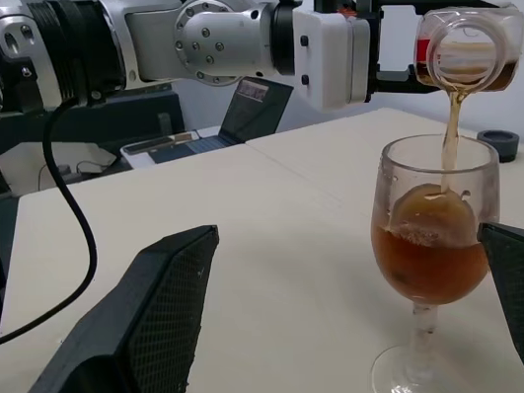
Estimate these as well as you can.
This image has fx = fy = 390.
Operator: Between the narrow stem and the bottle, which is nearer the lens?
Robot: the bottle
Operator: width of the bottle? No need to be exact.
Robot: 0.05 meters
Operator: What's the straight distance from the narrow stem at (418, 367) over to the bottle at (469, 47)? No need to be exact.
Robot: 0.21 meters
